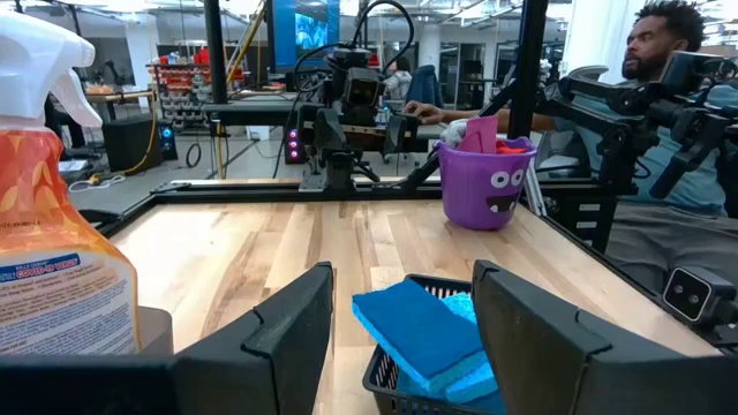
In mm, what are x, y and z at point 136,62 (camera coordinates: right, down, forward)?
(-3121, -1966, 4899)

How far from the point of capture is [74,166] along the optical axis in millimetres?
3953

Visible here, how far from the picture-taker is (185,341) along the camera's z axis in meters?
0.357

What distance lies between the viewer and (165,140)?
4.765m

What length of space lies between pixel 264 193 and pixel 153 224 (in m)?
0.204

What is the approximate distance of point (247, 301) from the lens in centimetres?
42.2

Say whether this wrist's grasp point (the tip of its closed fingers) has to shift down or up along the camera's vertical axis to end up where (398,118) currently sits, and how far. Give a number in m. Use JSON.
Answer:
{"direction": "up", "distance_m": 0.162}

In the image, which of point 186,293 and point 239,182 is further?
point 239,182

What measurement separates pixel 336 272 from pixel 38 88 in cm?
34.6

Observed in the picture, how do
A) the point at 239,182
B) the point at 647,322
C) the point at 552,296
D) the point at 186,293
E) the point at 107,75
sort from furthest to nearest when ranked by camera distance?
1. the point at 107,75
2. the point at 239,182
3. the point at 186,293
4. the point at 647,322
5. the point at 552,296

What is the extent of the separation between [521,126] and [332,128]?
40.4 centimetres

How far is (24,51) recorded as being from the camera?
0.651ft

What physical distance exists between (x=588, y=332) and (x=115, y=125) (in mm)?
5038

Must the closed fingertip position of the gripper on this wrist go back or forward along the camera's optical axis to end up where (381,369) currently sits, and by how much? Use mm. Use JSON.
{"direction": "forward", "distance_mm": 167}

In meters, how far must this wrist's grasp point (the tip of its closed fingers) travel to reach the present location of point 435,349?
0.156

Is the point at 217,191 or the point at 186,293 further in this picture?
the point at 217,191

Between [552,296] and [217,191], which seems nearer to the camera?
[552,296]

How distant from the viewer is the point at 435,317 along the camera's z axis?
0.278 meters

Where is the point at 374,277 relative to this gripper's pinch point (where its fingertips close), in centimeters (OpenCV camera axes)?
(-0.8, 6.4, 36.3)

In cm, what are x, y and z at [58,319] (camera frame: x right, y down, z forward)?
(-17.6, 6.1, 20.7)

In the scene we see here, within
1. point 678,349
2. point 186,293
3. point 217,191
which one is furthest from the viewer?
point 217,191

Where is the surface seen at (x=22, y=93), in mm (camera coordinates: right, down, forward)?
(-187, -63, 198)

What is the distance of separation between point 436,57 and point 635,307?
14.826 feet

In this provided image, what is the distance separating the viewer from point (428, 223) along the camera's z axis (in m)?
0.647

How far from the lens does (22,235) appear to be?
0.625 ft

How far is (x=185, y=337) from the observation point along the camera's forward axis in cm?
36.4

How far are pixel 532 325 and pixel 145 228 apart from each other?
0.676 meters
